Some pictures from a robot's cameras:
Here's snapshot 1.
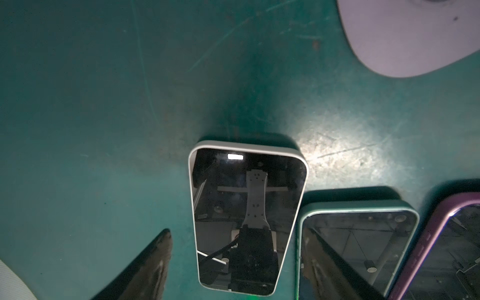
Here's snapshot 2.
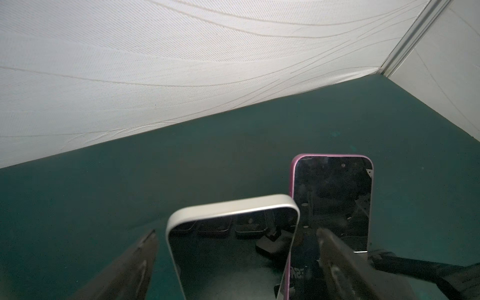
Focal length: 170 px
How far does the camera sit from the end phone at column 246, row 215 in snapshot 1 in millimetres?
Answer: 121
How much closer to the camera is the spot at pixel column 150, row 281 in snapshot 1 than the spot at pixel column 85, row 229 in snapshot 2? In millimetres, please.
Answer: 162
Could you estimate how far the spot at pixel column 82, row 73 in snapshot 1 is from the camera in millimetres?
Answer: 96
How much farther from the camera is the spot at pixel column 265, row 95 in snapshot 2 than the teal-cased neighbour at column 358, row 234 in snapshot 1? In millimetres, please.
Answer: 299
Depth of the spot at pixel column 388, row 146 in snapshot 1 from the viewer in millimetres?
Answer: 97
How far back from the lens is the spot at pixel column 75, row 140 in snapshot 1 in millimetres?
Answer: 115
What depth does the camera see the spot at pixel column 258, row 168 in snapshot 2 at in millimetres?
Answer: 305
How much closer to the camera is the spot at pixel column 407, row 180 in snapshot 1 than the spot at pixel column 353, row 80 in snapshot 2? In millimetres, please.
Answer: 381
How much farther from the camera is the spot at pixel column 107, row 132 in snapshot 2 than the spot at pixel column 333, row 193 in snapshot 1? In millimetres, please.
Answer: 202
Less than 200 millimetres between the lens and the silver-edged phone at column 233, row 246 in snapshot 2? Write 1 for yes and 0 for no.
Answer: 1
